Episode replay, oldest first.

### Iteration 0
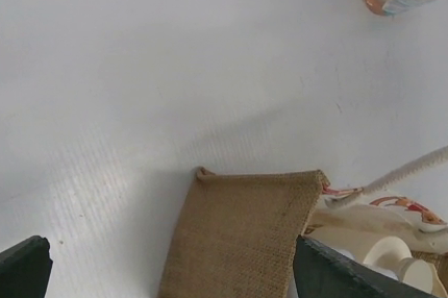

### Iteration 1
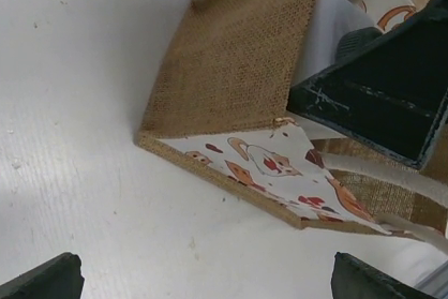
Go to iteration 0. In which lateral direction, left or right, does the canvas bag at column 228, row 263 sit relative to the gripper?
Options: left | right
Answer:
right
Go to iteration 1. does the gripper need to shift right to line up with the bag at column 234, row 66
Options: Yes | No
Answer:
Yes
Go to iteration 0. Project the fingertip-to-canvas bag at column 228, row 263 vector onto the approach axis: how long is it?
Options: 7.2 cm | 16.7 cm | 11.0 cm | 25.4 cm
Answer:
7.2 cm
